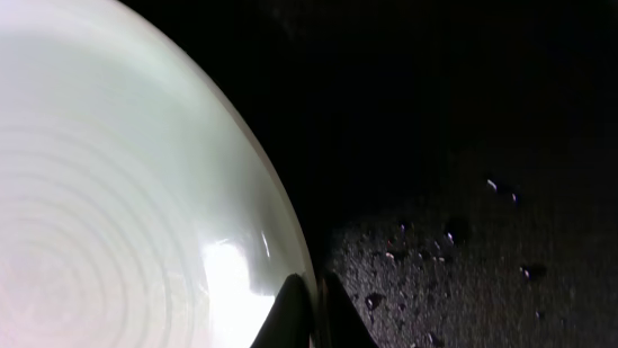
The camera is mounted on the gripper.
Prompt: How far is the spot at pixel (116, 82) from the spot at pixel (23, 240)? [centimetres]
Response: The distance is about 6.3 centimetres.

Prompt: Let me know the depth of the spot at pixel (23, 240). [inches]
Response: Depth: 4.6 inches.

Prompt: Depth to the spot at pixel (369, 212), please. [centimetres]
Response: Around 11.3 centimetres.

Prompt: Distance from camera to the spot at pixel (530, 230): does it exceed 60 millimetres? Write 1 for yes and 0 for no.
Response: 1

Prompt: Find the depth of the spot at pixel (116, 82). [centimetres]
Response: Approximately 10.4 centimetres.

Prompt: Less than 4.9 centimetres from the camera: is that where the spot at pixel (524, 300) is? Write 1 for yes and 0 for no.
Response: 0

